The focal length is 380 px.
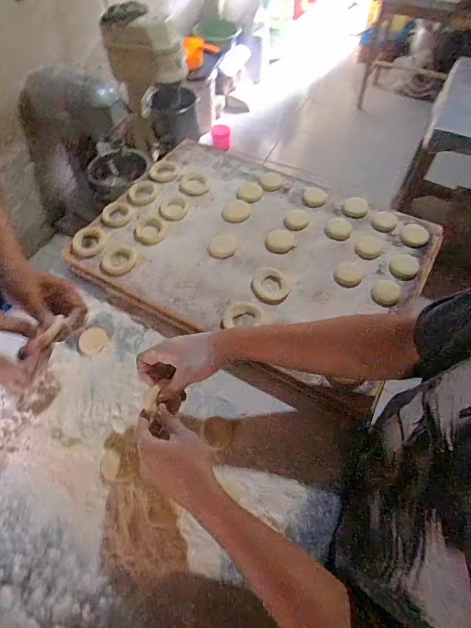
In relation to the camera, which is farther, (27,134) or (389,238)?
(27,134)

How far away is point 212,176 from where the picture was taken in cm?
84.5

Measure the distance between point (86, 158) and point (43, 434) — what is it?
1.68 metres

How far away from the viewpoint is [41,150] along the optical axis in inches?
69.87

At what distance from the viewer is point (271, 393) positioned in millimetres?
596

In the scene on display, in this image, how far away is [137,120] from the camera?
196.6cm

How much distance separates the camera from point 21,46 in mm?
1687

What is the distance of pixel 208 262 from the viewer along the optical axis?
0.70 metres

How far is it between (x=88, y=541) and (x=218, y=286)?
42.2 cm

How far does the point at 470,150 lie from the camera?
4.641ft

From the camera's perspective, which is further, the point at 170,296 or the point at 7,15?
the point at 7,15

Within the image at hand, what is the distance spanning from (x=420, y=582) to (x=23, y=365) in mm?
459

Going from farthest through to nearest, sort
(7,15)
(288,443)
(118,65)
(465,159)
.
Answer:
(118,65) > (7,15) > (465,159) > (288,443)

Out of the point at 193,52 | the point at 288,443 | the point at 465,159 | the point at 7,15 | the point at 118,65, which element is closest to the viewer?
the point at 288,443

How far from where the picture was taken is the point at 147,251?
2.377ft

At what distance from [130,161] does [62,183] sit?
364 mm

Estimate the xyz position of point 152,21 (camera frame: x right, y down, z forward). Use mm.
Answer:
(-378, -1330, 1717)

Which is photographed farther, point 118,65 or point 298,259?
point 118,65

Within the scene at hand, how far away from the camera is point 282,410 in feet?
1.92

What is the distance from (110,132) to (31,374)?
162.4cm

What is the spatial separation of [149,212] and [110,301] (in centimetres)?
20.7

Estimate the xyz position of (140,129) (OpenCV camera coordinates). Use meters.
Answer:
(-0.487, -0.944, 1.933)

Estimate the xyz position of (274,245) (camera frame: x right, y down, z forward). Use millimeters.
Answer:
(74, -130, 722)
